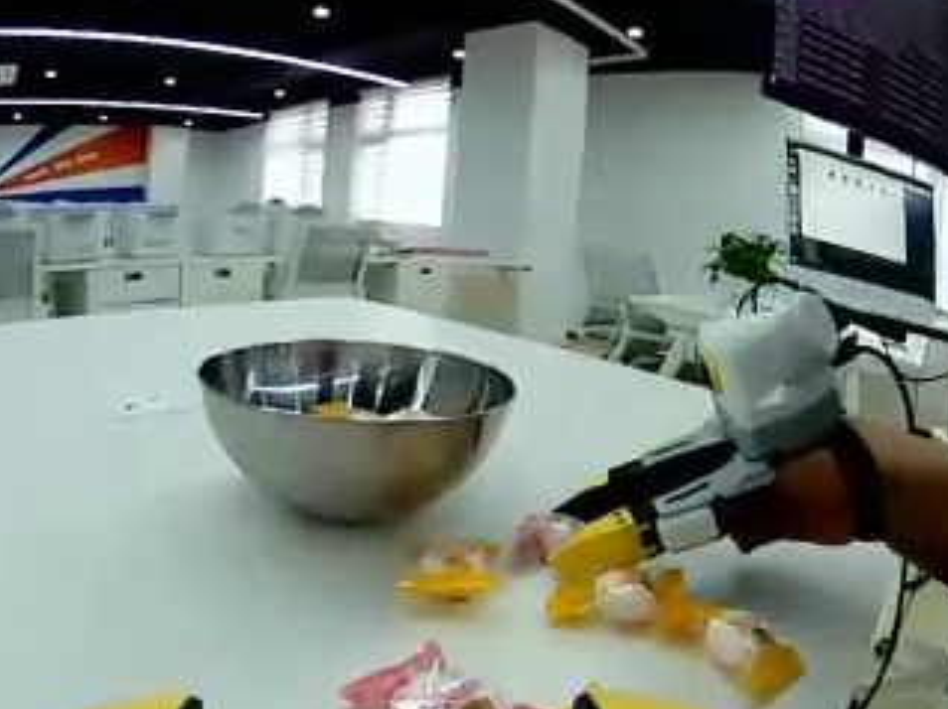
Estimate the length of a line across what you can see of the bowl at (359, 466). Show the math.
True span ≈ 15.6 cm
Edge pixels: (216, 431), (499, 431)
Span in pixels = 499 - 216 = 283 px
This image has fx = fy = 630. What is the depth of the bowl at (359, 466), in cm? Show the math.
Depth = focal length * true span / span in pixels = 630 * 15.6 / 283 = 34.7 cm
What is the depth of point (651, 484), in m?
0.361
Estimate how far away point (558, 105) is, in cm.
415.7
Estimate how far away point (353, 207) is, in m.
6.144
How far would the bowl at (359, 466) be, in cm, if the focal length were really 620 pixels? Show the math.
Depth = focal length * true span / span in pixels = 620 * 15.6 / 283 = 34.2 cm
